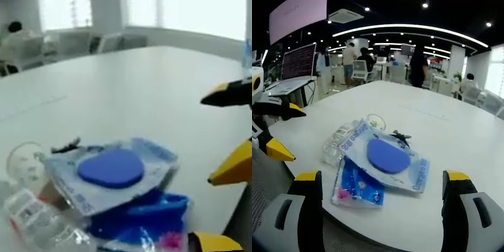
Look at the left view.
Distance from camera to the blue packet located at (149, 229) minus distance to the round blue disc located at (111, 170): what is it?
About -0.059 metres
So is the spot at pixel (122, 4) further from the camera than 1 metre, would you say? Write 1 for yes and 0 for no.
1
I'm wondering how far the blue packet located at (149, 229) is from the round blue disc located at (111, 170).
About 0.098 metres
